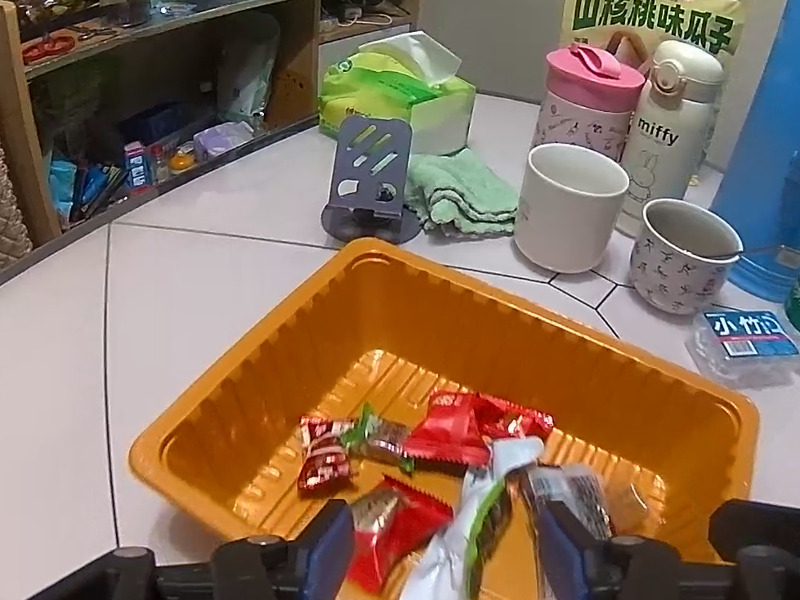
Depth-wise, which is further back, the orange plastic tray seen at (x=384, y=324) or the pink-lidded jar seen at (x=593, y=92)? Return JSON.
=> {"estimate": "pink-lidded jar"}
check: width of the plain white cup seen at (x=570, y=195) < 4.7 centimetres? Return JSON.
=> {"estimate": false}
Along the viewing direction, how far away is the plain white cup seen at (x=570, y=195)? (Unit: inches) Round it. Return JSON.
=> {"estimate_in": 17}
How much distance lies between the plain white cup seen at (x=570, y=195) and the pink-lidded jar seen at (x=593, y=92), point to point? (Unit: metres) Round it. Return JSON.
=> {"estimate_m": 0.13}
